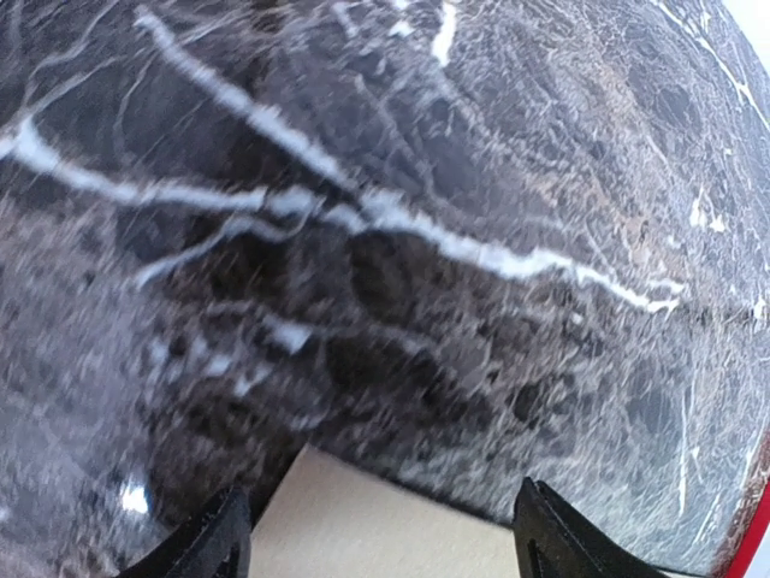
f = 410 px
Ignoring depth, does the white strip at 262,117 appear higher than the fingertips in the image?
Yes.
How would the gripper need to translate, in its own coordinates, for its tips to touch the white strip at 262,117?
3.1 cm to the left; 8.8 cm up; 4.3 cm forward.
